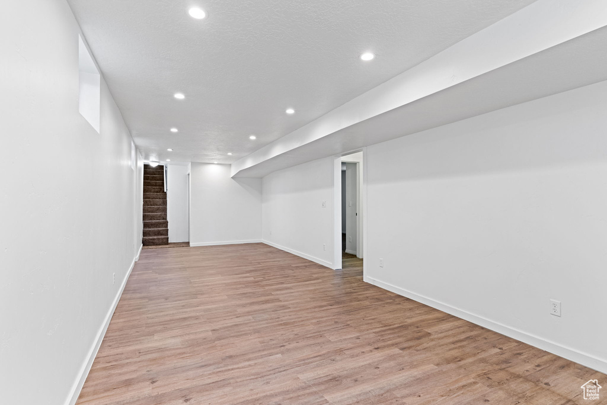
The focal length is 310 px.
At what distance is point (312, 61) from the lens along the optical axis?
2643 mm

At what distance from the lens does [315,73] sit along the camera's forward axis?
113 inches

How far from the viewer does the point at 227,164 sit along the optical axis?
374 inches

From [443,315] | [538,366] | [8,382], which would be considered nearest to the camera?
[8,382]

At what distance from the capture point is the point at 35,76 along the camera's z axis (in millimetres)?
1360

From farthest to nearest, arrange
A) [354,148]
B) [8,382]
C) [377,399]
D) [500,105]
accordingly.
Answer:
[354,148]
[500,105]
[377,399]
[8,382]

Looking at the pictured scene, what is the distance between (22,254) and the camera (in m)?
1.23

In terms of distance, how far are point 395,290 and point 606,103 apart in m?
2.99

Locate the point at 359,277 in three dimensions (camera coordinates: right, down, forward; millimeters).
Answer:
(939, 1257, 5207)

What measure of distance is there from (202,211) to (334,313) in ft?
21.8

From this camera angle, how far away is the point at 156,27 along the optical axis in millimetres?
2133

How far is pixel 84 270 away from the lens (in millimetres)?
2199

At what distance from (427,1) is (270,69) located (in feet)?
4.64

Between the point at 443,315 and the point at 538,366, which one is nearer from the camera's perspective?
the point at 538,366

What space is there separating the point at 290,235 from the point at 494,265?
5.27 meters

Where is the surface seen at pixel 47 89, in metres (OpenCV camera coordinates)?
(-1.23, -0.54, 1.50)

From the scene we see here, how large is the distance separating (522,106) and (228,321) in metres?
3.55

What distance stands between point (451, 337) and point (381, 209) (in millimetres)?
2098

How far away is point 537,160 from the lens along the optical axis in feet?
8.95

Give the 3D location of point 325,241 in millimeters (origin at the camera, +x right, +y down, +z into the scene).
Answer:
(440, 769, 6152)

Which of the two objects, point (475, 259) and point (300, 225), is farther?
point (300, 225)

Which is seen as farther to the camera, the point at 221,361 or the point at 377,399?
the point at 221,361

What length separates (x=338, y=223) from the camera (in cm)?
587
